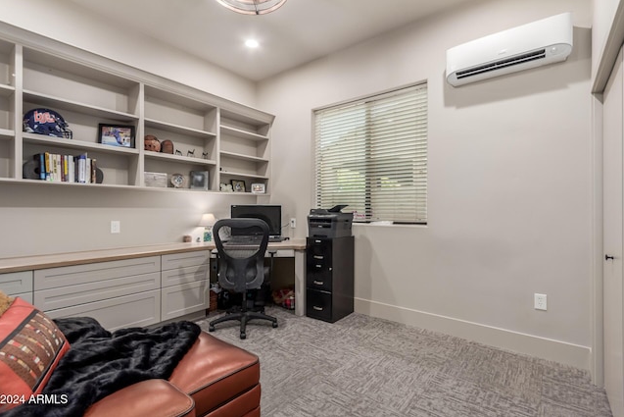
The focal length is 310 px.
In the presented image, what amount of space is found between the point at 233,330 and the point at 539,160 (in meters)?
2.99

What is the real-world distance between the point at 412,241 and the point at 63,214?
321cm

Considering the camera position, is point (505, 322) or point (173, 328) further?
point (505, 322)

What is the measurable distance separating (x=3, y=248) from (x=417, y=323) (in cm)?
359

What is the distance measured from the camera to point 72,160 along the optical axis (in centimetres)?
261

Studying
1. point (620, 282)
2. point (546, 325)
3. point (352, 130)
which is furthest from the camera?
point (352, 130)

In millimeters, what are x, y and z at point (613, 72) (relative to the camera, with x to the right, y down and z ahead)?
(1739, -784, 1793)

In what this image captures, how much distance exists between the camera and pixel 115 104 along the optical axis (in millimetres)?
3060

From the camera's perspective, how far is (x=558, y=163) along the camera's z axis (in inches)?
92.5

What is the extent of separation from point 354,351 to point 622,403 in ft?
5.12

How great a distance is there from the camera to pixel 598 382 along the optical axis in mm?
2030

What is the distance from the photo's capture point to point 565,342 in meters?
2.32

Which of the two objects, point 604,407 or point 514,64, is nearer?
point 604,407

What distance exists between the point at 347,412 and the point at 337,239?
1675mm

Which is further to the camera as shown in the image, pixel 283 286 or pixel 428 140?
pixel 283 286

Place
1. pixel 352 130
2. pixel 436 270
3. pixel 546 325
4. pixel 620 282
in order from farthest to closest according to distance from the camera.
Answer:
1. pixel 352 130
2. pixel 436 270
3. pixel 546 325
4. pixel 620 282

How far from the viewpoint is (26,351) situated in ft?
3.41

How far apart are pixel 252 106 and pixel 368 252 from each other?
266 centimetres

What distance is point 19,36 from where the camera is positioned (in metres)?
2.27

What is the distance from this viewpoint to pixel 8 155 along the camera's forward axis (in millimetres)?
2446

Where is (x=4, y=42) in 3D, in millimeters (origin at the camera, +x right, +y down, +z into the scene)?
(-2246, -1209, 2267)

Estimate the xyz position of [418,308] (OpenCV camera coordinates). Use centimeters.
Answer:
(105, 98, 305)

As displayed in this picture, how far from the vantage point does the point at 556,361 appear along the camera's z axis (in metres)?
2.34
